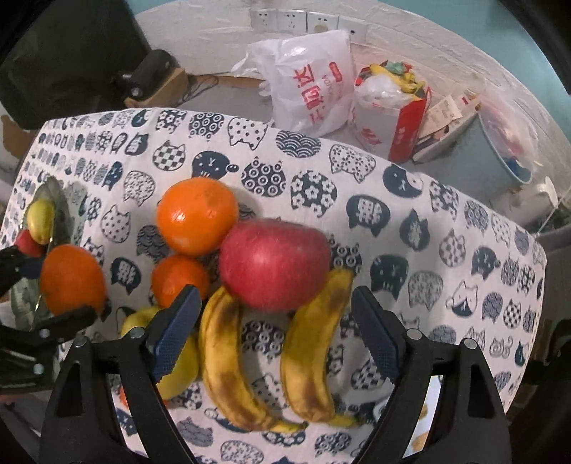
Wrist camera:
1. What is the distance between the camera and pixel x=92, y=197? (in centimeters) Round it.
Around 20 cm
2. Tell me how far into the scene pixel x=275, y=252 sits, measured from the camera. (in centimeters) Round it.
Around 12 cm
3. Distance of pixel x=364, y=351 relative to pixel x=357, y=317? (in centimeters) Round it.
Around 9 cm
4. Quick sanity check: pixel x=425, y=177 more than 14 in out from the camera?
No
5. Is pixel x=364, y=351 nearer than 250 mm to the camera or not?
Yes
